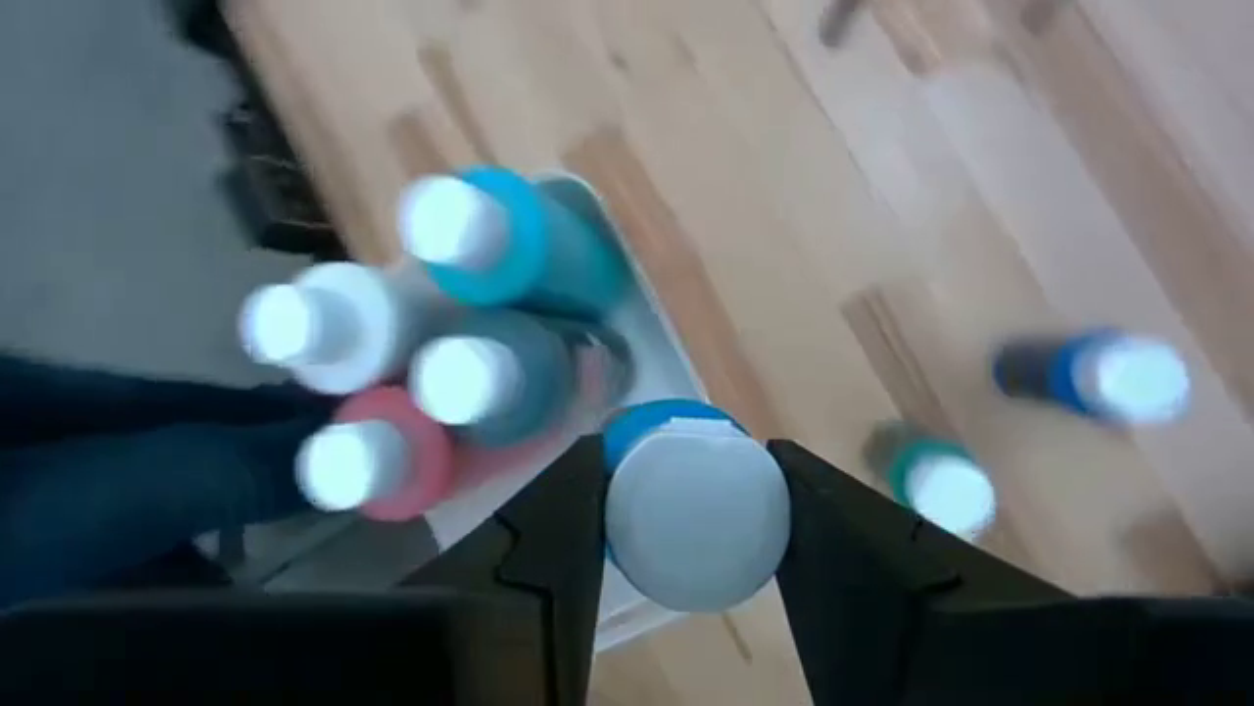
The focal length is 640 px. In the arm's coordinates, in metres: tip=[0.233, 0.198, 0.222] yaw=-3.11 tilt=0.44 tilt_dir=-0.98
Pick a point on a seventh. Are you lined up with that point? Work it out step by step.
Seventh: at (698, 514)
Where the gripper would land: (690, 464)
Error right in the picture ≈ 0.004 m
Error up in the picture ≈ -0.003 m
Picture right, in the arm's axes = (cos(yaw), sin(yaw)) = (cos(-3.11), sin(-3.11)) = (-1.000, -0.032)
Picture up, in the arm's axes = (-sin(yaw), cos(yaw)) = (0.032, -1.000)
Move = error right × picture right + error up × picture up = 0.004 × (-1.000, -0.032) + (-0.003) × (0.032, -1.000) = (-0.004, 0.003) m
Goal = tip + move = (0.233, 0.198) + (-0.004, 0.003) = (0.229, 0.201) m
Distance to move = √((-0.004)² + 0.003²) = 0.005 m
Lined up (within 0.02 m)? 0.005 < 0.02, so yes
